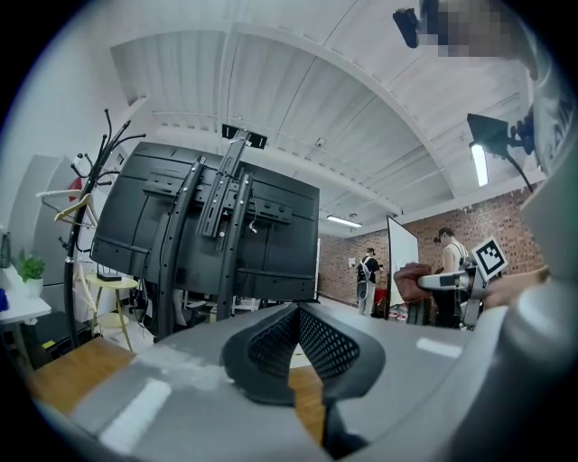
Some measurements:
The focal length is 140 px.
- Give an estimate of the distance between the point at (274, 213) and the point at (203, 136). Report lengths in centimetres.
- Around 204.0 cm
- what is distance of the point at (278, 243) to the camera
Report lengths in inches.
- Around 25.6 in
